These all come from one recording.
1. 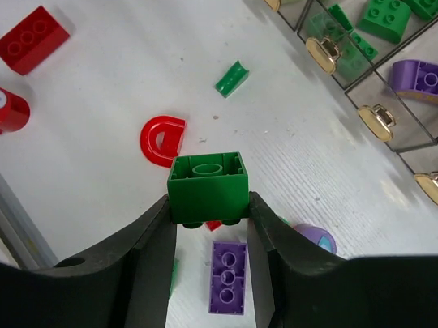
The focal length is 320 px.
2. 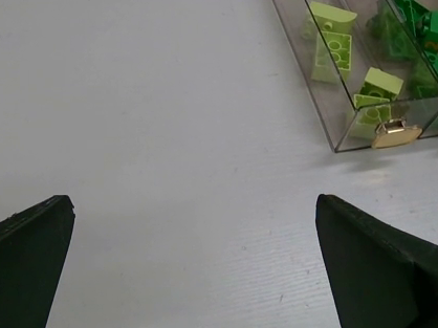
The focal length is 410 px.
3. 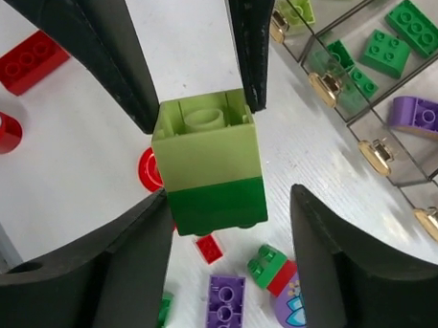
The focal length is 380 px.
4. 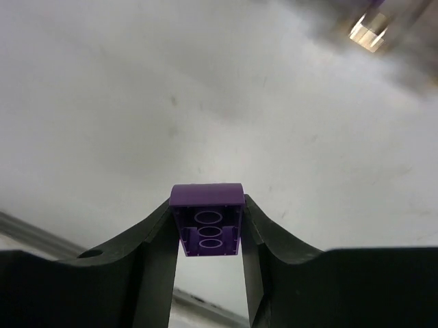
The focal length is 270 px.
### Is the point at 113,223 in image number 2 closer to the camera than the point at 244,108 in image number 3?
No

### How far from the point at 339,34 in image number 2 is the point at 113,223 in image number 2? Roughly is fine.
Roughly 11 inches

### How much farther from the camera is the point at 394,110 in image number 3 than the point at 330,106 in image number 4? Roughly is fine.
6 inches

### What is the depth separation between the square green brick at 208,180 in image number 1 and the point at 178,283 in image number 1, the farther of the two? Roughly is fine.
Roughly 7 inches

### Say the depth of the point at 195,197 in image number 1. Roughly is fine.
Roughly 5 inches

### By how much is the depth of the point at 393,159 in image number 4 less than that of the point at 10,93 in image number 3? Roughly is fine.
6 inches

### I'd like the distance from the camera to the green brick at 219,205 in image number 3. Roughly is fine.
Roughly 5 inches

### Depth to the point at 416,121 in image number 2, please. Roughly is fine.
Roughly 13 inches

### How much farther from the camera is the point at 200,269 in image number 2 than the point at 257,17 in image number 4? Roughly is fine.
4 inches

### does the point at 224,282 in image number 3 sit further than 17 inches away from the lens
No

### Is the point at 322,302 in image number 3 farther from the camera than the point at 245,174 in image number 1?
No

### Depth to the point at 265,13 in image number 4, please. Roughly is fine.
Roughly 8 inches

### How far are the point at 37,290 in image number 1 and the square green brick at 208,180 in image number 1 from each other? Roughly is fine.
Roughly 3 inches

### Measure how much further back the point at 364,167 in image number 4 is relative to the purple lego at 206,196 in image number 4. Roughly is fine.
Roughly 5 inches

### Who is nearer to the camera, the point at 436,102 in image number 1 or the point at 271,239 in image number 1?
The point at 271,239 in image number 1

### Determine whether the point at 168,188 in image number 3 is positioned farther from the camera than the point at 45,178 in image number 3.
No

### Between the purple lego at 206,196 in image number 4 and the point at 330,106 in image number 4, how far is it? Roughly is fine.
Roughly 6 inches

